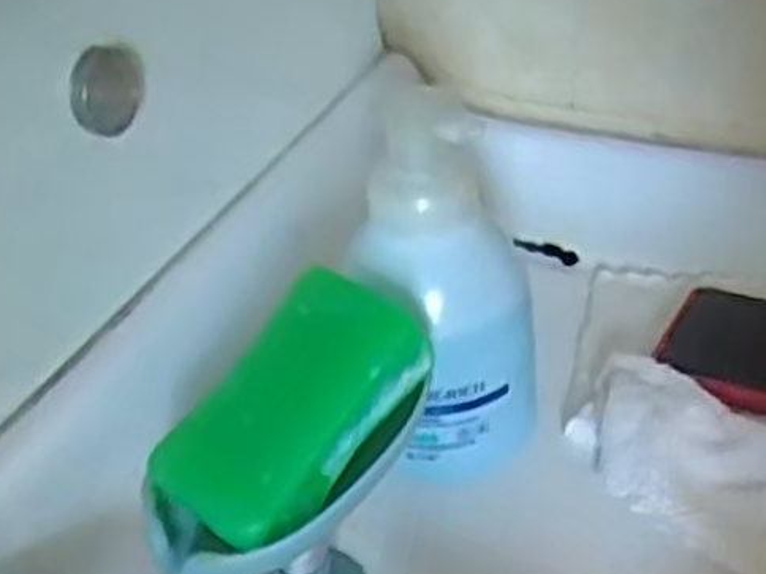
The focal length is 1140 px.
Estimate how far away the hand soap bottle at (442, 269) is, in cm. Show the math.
Edge pixels: (401, 91), (507, 460)
Physical size ≈ 15.8 cm
Size in the image = √((507 − 401)² + (460 − 91)²) = 384 px
Distance from the camera = focal length × physical size / size in the image = 1140 × 15.8 / 384 = 46.9 cm
